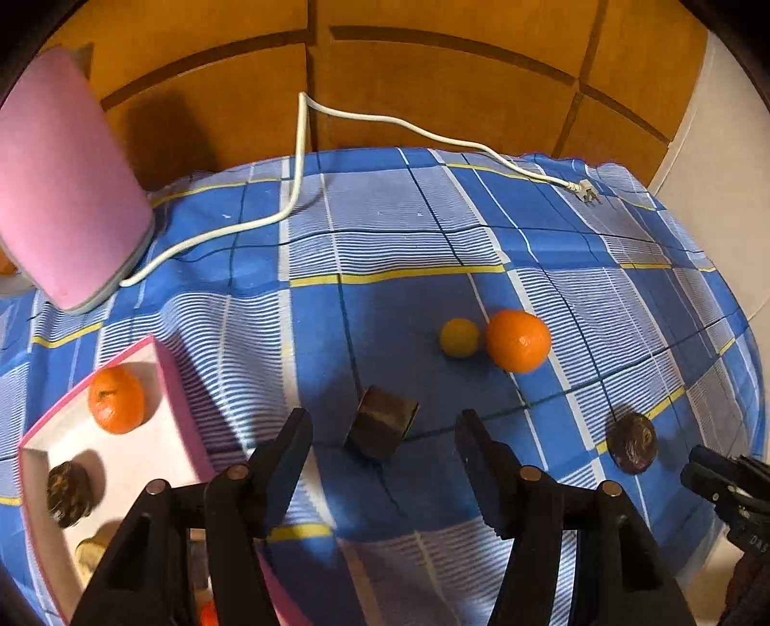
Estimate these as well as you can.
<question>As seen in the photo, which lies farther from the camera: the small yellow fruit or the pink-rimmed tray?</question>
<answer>the small yellow fruit</answer>
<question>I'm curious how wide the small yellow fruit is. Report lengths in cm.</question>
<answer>2.5 cm</answer>
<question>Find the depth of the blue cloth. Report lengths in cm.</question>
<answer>22.7 cm</answer>
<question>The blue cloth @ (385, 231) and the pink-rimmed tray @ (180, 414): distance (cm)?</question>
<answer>19.3 cm</answer>
